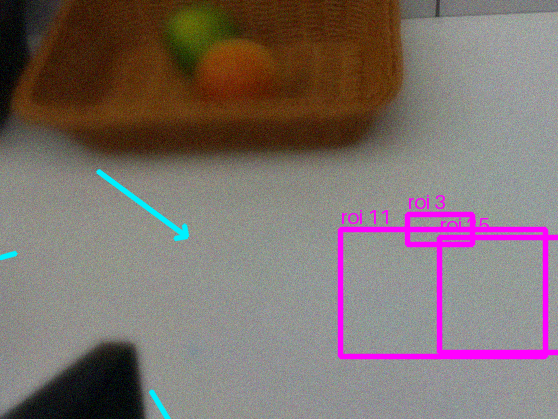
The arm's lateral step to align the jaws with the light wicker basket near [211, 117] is 9.7 cm to the left.
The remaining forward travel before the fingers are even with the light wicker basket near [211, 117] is 37.7 cm.
